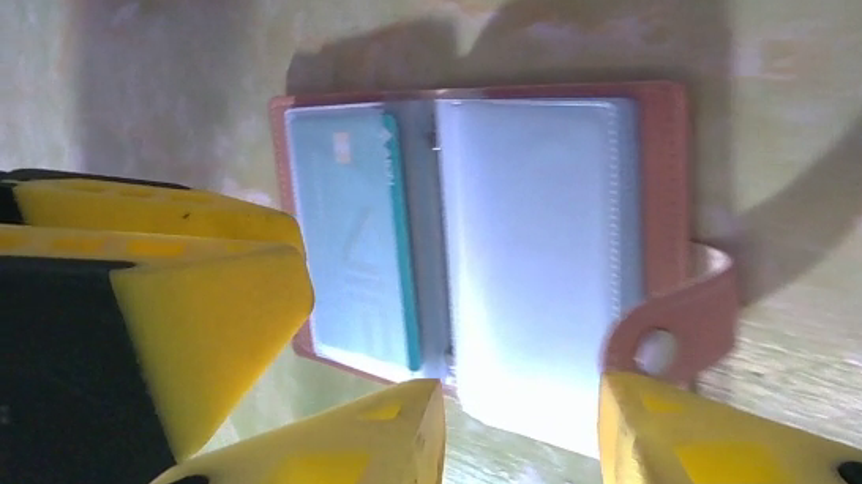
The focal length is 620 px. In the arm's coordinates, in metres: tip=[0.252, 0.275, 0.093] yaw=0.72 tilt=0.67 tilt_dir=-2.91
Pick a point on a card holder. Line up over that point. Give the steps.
Card holder: at (521, 262)
Where the gripper would land: (623, 325)
Gap right in the image ~ -0.046 m
Gap up in the image ~ -0.002 m
Image right, in the arm's axes = (cos(yaw), sin(yaw)) = (cos(0.72), sin(0.72)) = (0.752, 0.659)
Image up, in the arm's axes = (-sin(yaw), cos(yaw)) = (-0.659, 0.752)
Move = gap right * image right + gap up * image up = -0.046 * (0.752, 0.659) + (-0.002) * (-0.659, 0.752) = (-0.033, -0.032) m
Target = tip + move = (0.252, 0.275) + (-0.033, -0.032) = (0.219, 0.243) m
Length of the move = sqrt((-0.033)**2 + (-0.032)**2) = 0.046 m
Lined up to begin with (within 0.02 m)? 0.046 >= 0.02, so no
